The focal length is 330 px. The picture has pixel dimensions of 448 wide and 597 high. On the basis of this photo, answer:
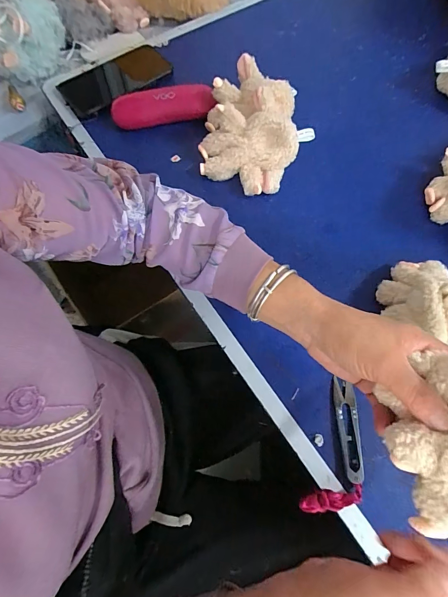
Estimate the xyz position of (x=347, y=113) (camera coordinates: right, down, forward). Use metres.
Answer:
(0.191, -0.286, 0.499)

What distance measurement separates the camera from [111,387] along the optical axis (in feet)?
1.366

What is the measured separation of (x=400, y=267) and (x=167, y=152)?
34.9 cm

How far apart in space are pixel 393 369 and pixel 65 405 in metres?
0.251

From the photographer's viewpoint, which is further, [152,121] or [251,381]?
[152,121]

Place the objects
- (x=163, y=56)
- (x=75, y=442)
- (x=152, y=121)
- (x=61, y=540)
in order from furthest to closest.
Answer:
(x=163, y=56) → (x=152, y=121) → (x=75, y=442) → (x=61, y=540)

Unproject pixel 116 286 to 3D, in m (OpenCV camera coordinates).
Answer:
(-0.298, -0.034, 0.928)

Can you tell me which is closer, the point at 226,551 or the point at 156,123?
the point at 226,551

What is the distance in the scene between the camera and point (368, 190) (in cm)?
46.3

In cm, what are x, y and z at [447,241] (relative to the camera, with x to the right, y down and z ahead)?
(29.2, -7.5, 42.6)

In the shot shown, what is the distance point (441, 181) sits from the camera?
43.0 centimetres

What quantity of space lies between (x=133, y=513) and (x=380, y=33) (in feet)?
2.662

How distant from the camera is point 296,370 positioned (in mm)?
372

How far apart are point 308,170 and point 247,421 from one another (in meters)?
0.395

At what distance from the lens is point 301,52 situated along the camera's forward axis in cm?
53.8

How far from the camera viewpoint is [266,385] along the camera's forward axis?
0.373 meters

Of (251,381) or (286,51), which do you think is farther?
(286,51)

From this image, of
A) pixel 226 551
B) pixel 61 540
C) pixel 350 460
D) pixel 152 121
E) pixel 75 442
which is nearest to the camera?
pixel 61 540

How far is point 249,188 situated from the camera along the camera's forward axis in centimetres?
43.8

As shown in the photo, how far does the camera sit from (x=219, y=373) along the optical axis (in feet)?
1.814

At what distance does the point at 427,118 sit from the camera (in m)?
0.507

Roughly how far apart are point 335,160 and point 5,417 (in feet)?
1.586

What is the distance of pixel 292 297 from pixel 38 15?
578 millimetres
